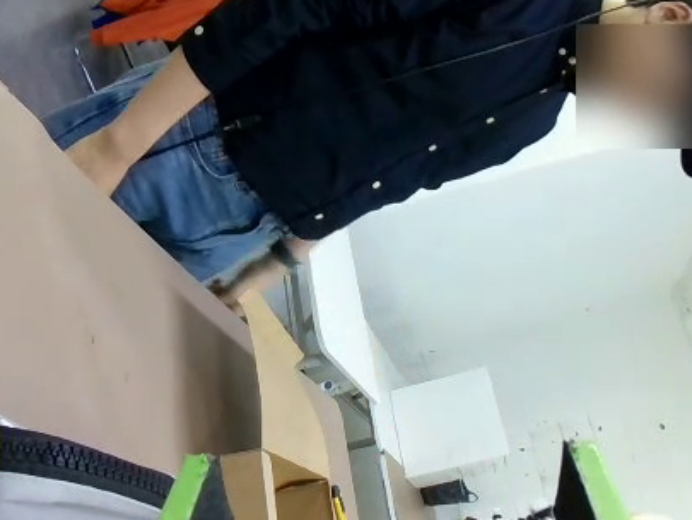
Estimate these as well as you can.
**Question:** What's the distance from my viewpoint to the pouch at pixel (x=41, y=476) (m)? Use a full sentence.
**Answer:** Measured from the camera, the pouch at pixel (x=41, y=476) is 0.30 meters away.

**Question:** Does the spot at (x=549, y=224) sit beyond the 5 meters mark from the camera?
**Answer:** no

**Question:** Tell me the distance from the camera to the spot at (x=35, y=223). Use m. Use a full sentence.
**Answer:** The camera is separated from the spot at (x=35, y=223) by 0.48 meters.

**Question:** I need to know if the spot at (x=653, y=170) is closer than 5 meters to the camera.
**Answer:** yes

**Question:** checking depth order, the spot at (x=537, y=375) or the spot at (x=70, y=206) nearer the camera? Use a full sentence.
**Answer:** Looking at the spot at (x=537, y=375) and the spot at (x=70, y=206), what sits nearer the lens is the spot at (x=70, y=206).

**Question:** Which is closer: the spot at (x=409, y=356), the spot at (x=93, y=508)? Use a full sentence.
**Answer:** Comparing the spot at (x=409, y=356) and the spot at (x=93, y=508), the smaller distance from the camera belongs to the spot at (x=93, y=508).

